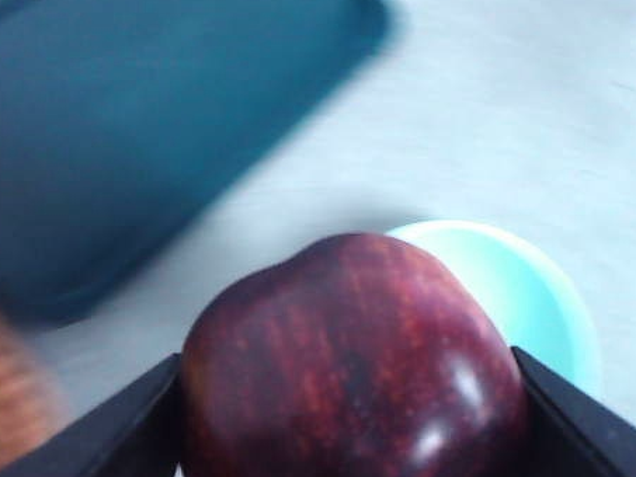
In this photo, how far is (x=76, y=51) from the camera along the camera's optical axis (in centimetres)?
34.1

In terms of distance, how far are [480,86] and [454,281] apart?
301 millimetres

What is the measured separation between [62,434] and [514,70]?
36.9 cm

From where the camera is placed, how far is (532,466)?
0.105 metres

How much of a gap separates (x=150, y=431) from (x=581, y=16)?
0.422 m

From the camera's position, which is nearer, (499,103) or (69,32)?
(69,32)

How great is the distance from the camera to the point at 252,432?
100mm

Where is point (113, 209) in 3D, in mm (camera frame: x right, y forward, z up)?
(-100, 317, 14)

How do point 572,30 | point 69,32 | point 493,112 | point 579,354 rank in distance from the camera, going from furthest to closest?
point 572,30, point 493,112, point 69,32, point 579,354

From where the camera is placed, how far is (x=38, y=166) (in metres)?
0.317

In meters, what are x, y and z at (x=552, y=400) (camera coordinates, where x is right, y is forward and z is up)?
(0.036, 0.098, -0.025)

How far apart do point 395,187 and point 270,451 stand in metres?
0.269

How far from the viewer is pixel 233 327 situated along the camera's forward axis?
110mm

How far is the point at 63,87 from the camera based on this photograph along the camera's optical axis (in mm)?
333

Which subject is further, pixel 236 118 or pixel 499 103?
pixel 499 103

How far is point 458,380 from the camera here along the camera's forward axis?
9.9 cm

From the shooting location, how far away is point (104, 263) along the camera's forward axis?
1.009 ft

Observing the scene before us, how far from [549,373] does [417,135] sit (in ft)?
0.901

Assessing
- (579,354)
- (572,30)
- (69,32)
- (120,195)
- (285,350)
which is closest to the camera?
(285,350)

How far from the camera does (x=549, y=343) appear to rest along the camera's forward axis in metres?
0.296

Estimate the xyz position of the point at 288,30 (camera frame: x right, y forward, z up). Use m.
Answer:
(-0.017, 0.371, 0.122)

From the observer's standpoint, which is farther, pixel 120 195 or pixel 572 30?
pixel 572 30
